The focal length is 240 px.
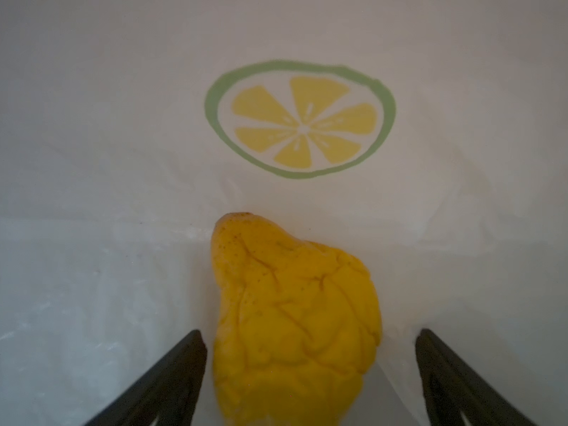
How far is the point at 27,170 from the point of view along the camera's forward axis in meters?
0.126

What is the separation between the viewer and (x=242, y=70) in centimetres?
16.9

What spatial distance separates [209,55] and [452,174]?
0.195 metres

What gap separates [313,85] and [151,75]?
10.7cm

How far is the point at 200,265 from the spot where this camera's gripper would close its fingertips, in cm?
6.4

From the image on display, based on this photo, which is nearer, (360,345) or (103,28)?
(360,345)

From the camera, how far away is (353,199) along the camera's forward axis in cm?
15.3

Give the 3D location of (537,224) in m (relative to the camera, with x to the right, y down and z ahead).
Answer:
(0.187, 0.008, 0.155)

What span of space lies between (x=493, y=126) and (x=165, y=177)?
0.807ft

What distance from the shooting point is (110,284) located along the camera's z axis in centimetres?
11.8

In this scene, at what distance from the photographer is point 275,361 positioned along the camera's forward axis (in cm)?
7.6

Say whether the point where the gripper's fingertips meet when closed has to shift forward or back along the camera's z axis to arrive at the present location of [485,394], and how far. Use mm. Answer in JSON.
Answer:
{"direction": "back", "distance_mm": 36}

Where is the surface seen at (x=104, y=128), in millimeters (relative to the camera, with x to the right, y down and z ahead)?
(-96, -43, 140)

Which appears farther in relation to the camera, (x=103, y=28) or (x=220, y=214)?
(x=103, y=28)

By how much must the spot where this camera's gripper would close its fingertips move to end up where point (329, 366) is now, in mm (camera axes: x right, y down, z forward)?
(5, -3, -19)

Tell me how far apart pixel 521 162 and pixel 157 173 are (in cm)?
25.8

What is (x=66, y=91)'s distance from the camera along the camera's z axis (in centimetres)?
14.3

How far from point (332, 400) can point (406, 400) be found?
0.080 metres

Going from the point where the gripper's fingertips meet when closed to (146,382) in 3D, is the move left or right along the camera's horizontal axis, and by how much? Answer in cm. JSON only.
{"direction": "left", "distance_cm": 4.8}

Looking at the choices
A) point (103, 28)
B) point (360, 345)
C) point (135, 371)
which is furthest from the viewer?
point (103, 28)

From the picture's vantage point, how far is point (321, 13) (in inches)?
8.04

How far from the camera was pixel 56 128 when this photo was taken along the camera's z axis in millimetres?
135

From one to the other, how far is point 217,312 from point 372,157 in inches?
5.28

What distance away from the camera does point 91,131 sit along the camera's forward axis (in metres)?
0.138

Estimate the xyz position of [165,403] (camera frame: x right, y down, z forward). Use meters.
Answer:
(-0.035, 0.053, 0.077)

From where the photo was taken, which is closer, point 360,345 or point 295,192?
point 360,345

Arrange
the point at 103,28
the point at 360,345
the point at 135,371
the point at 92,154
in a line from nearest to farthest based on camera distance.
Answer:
the point at 360,345
the point at 135,371
the point at 92,154
the point at 103,28
